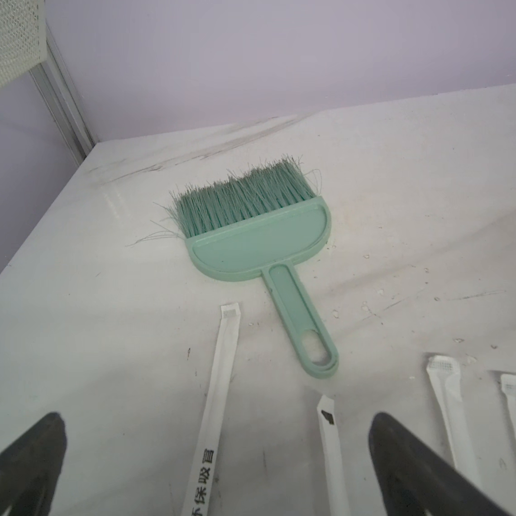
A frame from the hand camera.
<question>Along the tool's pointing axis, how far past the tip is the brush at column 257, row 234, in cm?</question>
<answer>16.4 cm.</answer>
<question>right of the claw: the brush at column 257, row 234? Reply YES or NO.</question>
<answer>YES</answer>
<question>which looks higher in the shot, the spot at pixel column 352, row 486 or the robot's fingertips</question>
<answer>The robot's fingertips.</answer>
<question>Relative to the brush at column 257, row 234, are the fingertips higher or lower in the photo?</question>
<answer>Lower.</answer>
